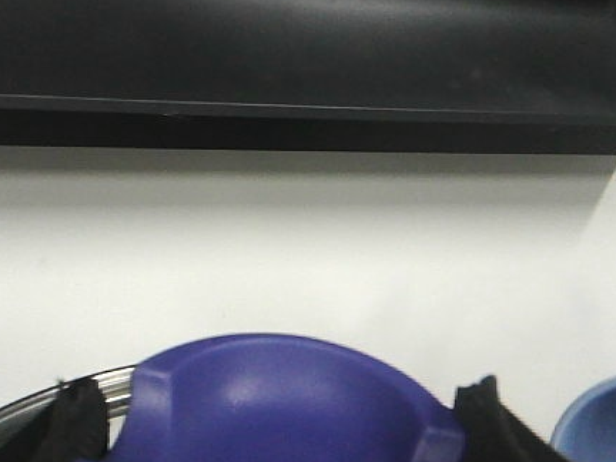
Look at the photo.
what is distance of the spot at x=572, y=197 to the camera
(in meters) about 0.486 meters
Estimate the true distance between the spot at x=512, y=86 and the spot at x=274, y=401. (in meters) about 0.319 meters
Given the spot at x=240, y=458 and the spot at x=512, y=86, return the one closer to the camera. the spot at x=240, y=458
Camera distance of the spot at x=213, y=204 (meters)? about 0.405 meters
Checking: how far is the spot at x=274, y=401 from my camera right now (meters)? about 0.123 meters
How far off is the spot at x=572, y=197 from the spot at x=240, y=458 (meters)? about 0.421 meters
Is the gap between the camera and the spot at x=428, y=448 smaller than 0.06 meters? no
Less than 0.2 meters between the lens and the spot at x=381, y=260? no
